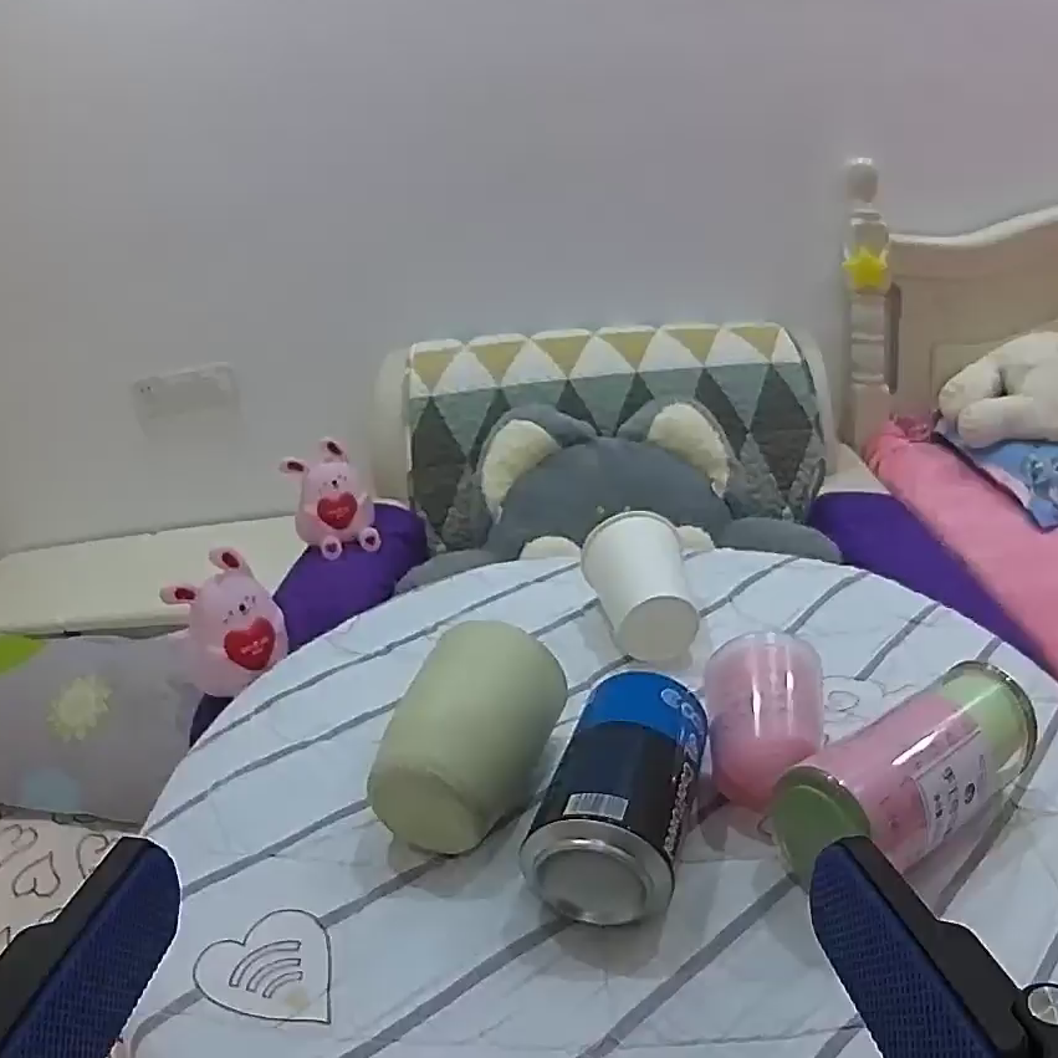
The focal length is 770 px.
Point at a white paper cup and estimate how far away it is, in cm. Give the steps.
Position in the image: (633, 571)
Opposite edges: (603, 608), (682, 569)
Size in pixels = √((682 − 603)² + (608 − 569)²) = 88 px
Real size ≈ 5.6 cm
Depth = focal length × real size ÷ size in pixels = 770 × 5.6 ÷ 88 = 49.0 cm
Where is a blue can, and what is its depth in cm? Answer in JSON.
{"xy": [599, 851], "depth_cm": 27.8}
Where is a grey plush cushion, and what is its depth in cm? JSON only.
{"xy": [81, 722], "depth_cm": 101.3}
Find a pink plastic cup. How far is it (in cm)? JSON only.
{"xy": [765, 683], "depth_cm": 34.6}
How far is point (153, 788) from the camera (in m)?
0.966
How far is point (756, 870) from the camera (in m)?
0.314
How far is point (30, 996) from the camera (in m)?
0.068
